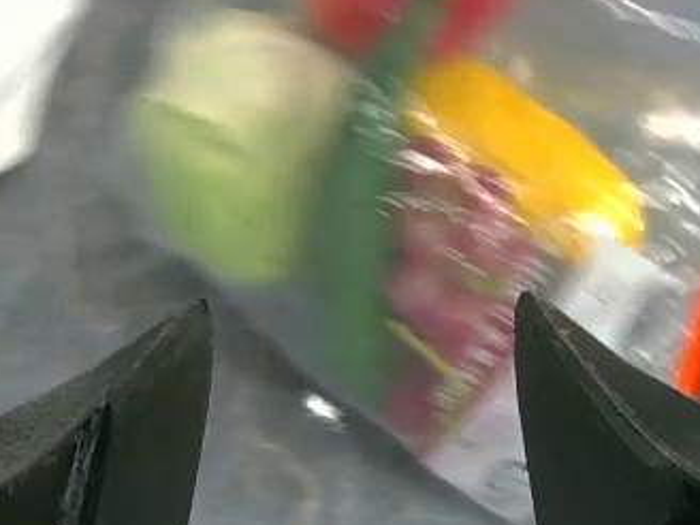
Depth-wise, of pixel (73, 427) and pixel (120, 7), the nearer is pixel (73, 427).
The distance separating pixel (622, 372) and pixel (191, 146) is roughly 19.3 cm.
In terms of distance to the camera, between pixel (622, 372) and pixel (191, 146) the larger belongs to pixel (191, 146).
